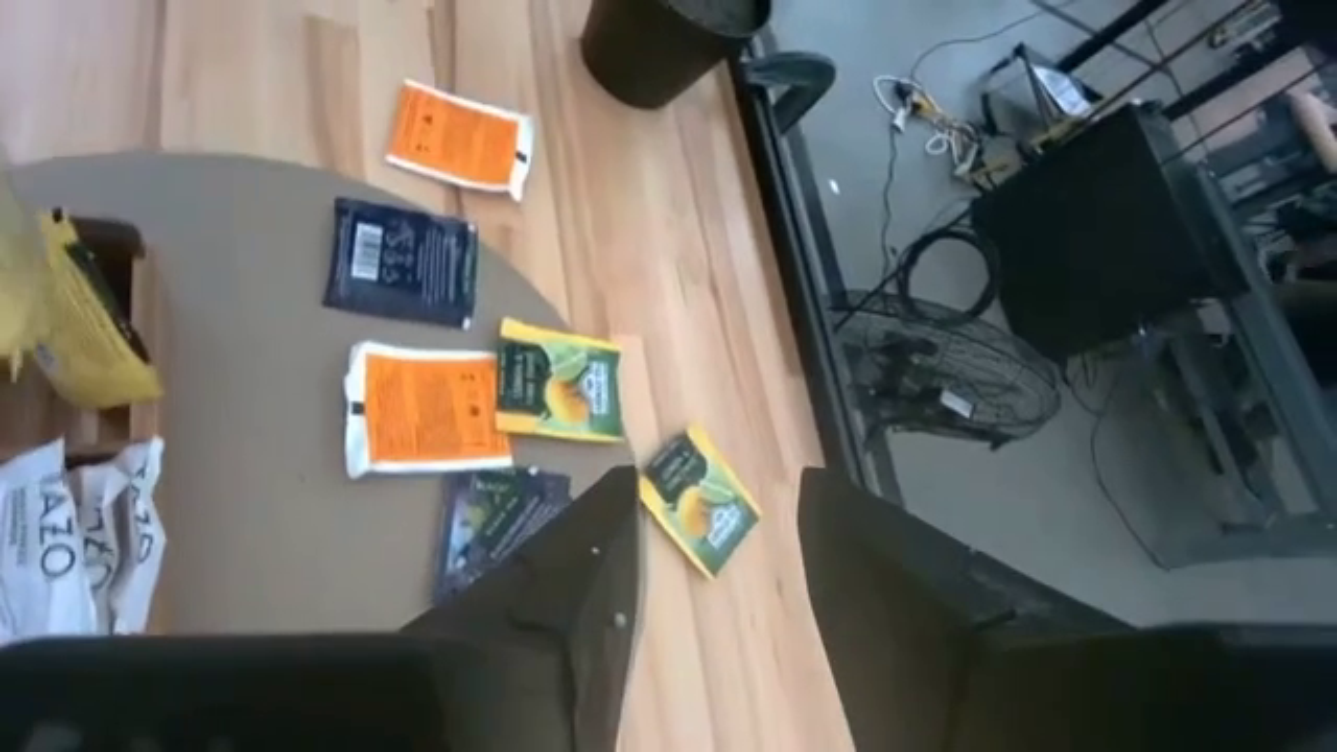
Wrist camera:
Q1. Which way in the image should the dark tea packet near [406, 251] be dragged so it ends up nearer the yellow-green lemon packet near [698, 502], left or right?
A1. right

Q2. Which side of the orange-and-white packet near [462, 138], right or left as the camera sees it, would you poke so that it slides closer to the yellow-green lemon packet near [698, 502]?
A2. left

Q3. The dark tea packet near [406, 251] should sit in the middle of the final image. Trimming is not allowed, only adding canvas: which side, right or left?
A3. left

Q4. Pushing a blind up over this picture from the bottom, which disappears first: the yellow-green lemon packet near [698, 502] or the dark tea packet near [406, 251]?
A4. the yellow-green lemon packet

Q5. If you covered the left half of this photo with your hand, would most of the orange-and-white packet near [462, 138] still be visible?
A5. no

